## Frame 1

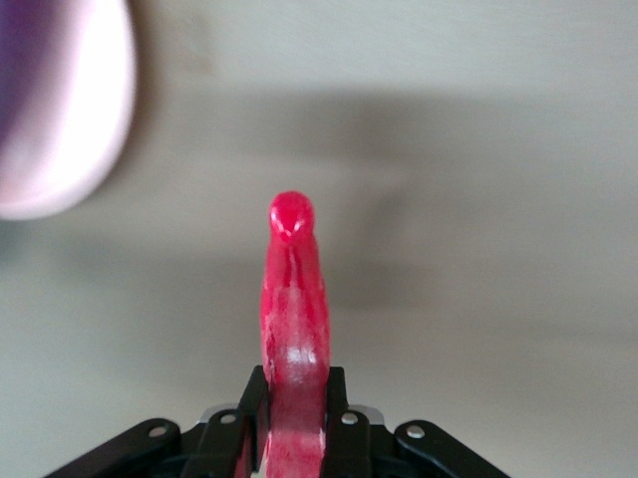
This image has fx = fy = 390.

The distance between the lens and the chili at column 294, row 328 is 0.136 m.
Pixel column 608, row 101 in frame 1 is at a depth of 0.185 m.
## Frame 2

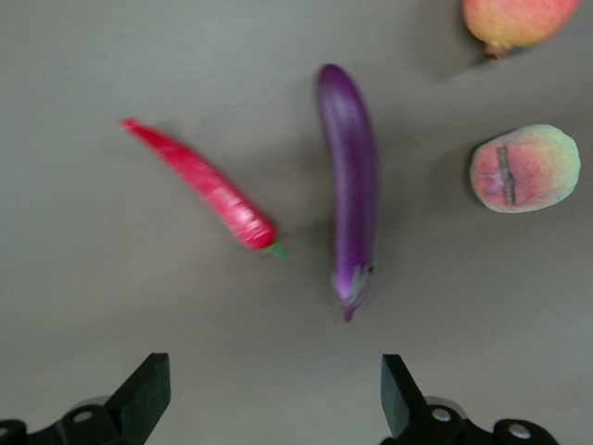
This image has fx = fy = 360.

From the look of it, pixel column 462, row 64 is 0.314 m from the camera.
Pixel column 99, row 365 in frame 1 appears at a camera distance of 0.301 m.
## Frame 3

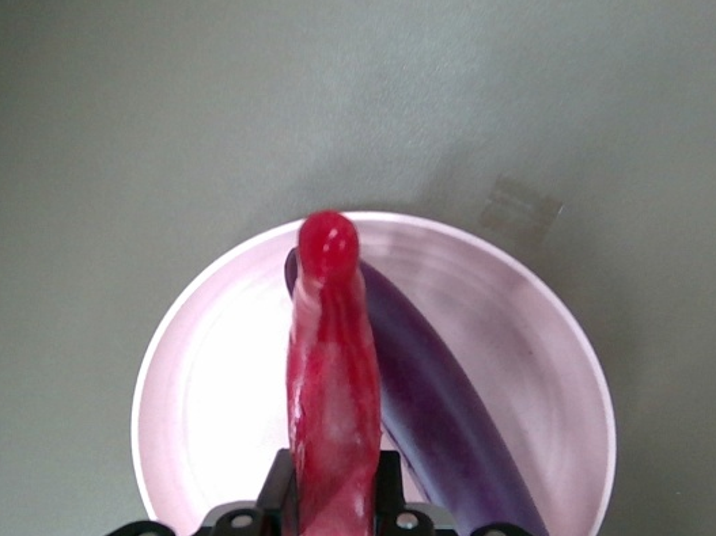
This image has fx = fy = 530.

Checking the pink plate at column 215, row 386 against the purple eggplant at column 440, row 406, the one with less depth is the purple eggplant.
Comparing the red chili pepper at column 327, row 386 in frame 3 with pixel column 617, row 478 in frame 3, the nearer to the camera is the red chili pepper at column 327, row 386 in frame 3.
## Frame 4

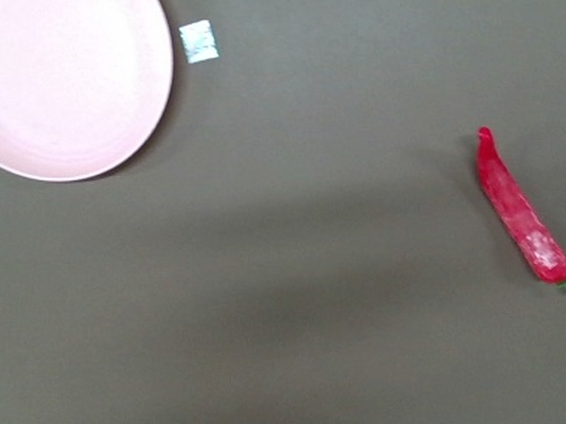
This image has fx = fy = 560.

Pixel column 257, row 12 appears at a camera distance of 0.459 m.
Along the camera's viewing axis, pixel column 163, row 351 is 0.518 m out.
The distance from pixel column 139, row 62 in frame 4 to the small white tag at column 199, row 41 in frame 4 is 0.052 m.
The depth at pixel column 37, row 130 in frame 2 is 0.315 m.
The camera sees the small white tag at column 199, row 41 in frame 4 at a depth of 0.465 m.
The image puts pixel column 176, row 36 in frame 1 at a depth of 0.197 m.
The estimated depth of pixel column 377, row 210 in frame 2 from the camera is 0.358 m.
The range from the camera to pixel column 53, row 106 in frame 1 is 0.213 m.
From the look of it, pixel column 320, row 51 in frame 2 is 0.305 m from the camera.
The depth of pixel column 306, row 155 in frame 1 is 0.214 m.
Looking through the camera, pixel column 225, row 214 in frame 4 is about 0.491 m away.
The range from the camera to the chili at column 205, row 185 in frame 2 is 0.323 m.
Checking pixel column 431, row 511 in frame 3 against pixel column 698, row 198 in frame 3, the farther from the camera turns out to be pixel column 698, row 198 in frame 3.
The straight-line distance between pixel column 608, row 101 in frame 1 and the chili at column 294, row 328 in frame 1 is 0.184 m.
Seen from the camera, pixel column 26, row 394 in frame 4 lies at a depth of 0.532 m.
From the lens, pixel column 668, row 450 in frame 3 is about 0.225 m away.
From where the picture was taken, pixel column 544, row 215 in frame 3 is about 0.219 m away.
